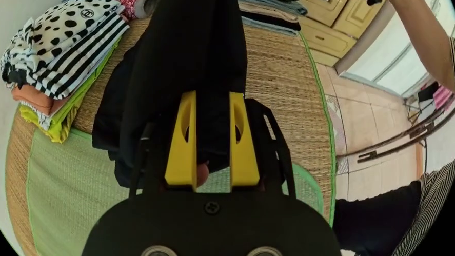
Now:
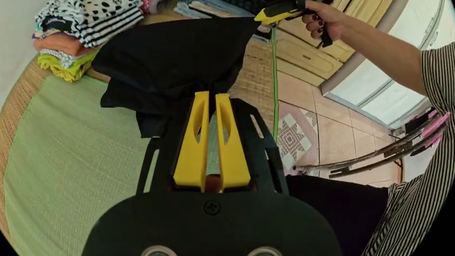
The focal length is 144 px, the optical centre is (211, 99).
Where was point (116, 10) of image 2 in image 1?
[87, 27]
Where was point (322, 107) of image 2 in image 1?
[340, 89]
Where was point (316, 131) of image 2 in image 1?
[339, 116]
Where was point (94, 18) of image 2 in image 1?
[55, 53]
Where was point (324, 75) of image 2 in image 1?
[338, 54]
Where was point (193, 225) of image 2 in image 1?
on the gripper
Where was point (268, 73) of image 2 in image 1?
[310, 79]
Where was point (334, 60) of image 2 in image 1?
[347, 38]
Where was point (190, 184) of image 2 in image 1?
on the gripper
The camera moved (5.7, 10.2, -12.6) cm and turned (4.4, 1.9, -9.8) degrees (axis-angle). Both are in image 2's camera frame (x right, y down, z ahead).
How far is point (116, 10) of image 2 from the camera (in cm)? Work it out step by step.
Match in image 1: (87, 27)
Lens distortion: too large to triangulate
Depth ≈ 34.8 cm
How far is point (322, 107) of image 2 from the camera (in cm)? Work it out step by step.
Match in image 1: (340, 89)
Lens distortion: too large to triangulate
Depth ≈ 118.7 cm
